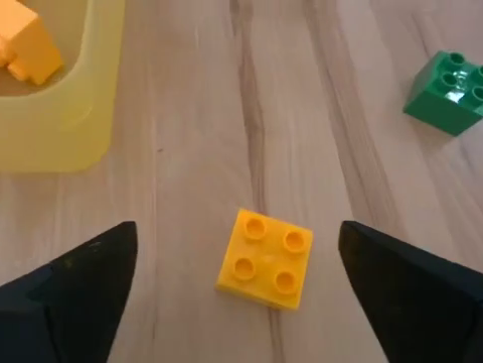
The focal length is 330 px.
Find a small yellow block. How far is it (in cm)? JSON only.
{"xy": [266, 256], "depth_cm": 13.4}
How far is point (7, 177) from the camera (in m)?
0.155
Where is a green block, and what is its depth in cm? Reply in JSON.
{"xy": [449, 93], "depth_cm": 16.3}
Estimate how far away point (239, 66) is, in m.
0.189
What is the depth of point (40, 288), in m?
0.063
